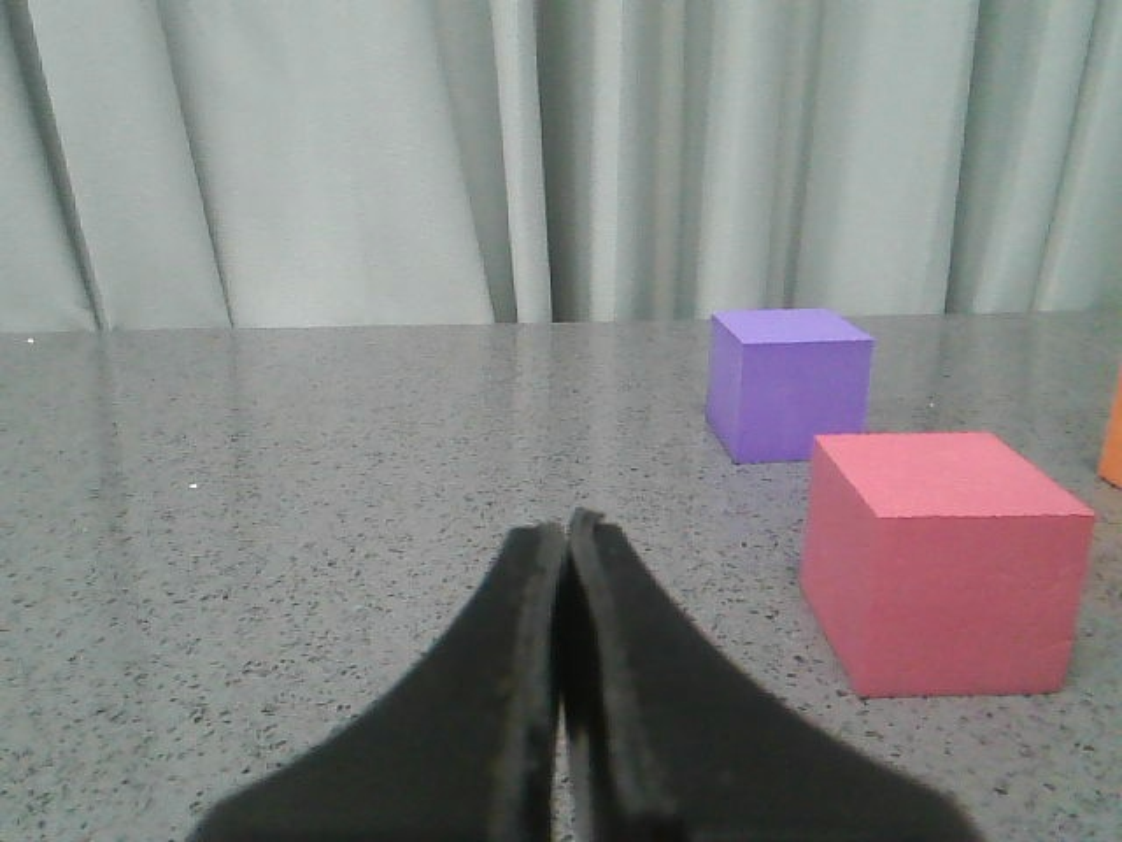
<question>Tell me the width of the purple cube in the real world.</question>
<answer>Roughly 0.079 m.</answer>
